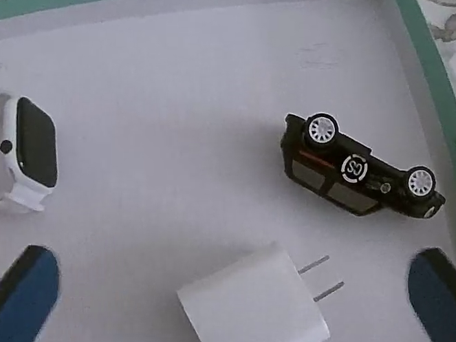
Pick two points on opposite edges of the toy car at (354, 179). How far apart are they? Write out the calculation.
Actual size ~ 2.5 cm
Edge pixels: (340, 206), (370, 150)
Size in pixels = sqrt((370 - 340)**2 + (206 - 150)**2) = 64 px
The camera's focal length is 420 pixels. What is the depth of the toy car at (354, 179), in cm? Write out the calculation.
Distance from the camera = focal length * actual size / size in pixels = 420 * 2.5 / 64 = 16.4 cm
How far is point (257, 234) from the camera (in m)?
0.176
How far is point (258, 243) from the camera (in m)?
0.175
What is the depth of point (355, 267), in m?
0.170
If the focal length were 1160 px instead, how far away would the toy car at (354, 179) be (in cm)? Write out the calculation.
Distance from the camera = focal length * actual size / size in pixels = 1160 * 2.5 / 64 = 45.3 cm
